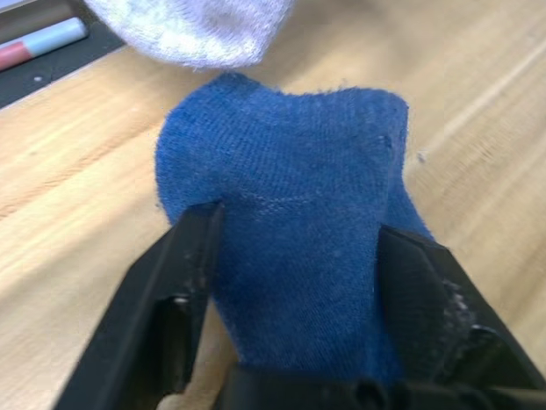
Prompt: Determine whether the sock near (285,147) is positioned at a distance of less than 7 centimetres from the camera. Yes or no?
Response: No

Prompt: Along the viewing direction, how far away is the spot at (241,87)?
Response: Approx. 11.7 centimetres

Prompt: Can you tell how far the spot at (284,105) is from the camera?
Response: Approx. 11.2 centimetres

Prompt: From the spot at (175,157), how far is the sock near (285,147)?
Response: Approx. 3.4 centimetres

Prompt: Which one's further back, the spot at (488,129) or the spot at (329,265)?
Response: The spot at (488,129)

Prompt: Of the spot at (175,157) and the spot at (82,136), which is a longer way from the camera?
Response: The spot at (82,136)

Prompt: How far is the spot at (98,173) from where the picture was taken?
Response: Approx. 14.3 centimetres

